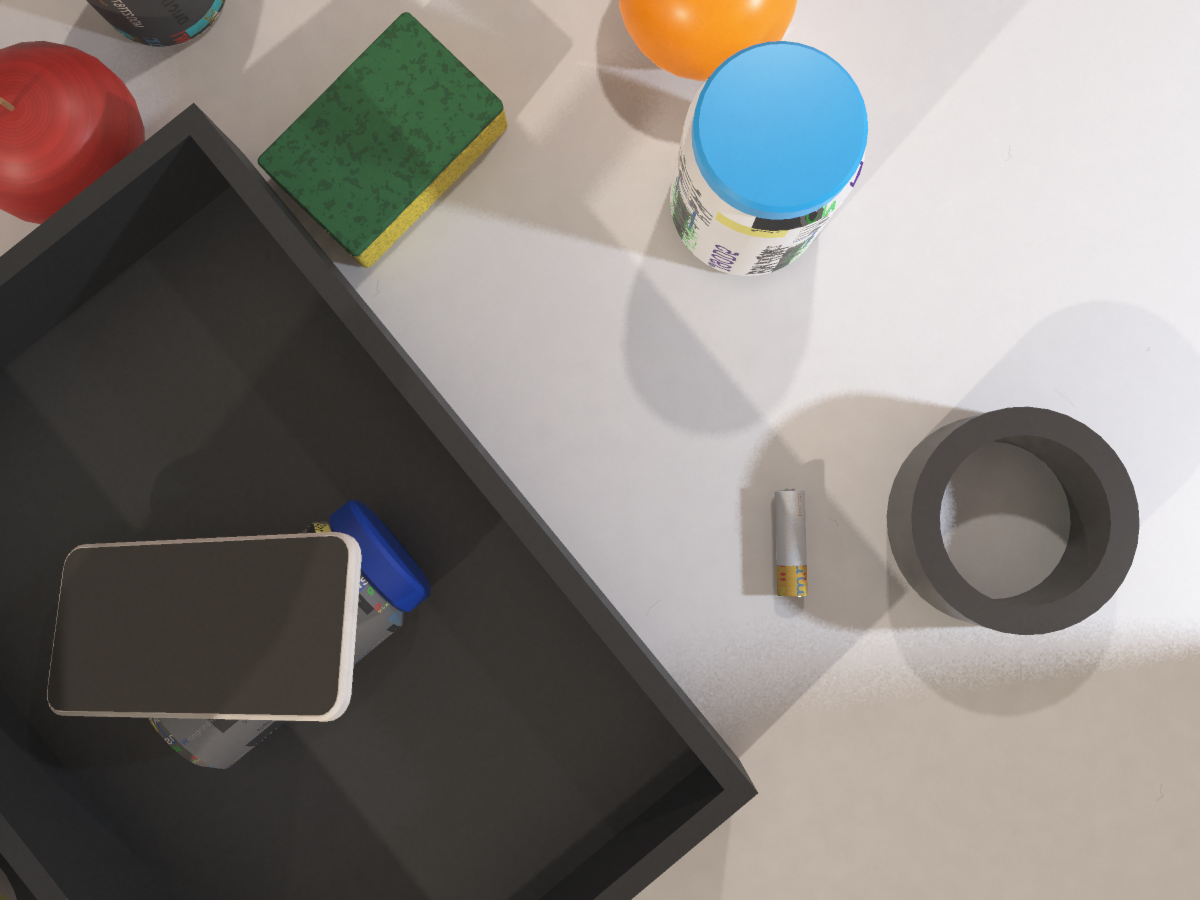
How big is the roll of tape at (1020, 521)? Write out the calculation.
Actual size ≈ 10.9 cm
Edge pixels: (887, 521), (1138, 521)
Apparent size = 1138 - 887 = 251 px
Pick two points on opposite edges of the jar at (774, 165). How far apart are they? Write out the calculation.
Actual size ≈ 7.3 cm
Edge pixels: (692, 102), (834, 211)
Apparent size = sqrt((834 - 692)^2 + (211 - 102)^2) = 179 px
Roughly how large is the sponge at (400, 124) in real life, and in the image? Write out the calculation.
Actual size ≈ 10.0 cm
Edge pixels: (310, 215), (462, 63)
Apparent size = sqrt((462 - 310)^2 + (215 - 63)^2) = 215 px
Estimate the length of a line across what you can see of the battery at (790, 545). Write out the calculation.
Actual size ≈ 5.1 cm
Edge pixels: (789, 488), (792, 596)
Apparent size = sqrt((792 - 789)^2 + (596 - 488)^2) = 108 px
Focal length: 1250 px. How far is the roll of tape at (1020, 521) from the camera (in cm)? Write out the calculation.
Depth = focal length * actual size / apparent size = 1250 * 10.9 / 251 = 54.3 cm
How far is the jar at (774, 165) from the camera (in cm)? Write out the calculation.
Depth = focal length * actual size / apparent size = 1250 * 7.3 / 179 = 51.0 cm
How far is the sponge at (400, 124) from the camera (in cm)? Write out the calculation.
Depth = focal length * actual size / apparent size = 1250 * 10.0 / 215 = 58.1 cm
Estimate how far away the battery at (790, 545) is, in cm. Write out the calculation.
Depth = focal length * actual size / apparent size = 1250 * 5.1 / 108 = 59.0 cm
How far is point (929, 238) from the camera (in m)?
0.61
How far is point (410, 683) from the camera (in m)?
0.60
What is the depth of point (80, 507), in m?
0.60
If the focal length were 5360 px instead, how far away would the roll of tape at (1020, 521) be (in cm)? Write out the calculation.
Depth = focal length * actual size / apparent size = 5360 * 10.9 / 251 = 232.8 cm
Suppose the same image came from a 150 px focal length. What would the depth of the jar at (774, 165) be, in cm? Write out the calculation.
Depth = focal length * actual size / apparent size = 150 * 7.3 / 179 = 6.1 cm
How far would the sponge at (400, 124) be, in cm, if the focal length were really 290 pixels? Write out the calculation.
Depth = focal length * actual size / apparent size = 290 * 10.0 / 215 = 13.5 cm
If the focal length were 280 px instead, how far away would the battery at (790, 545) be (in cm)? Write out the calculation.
Depth = focal length * actual size / apparent size = 280 * 5.1 / 108 = 13.2 cm
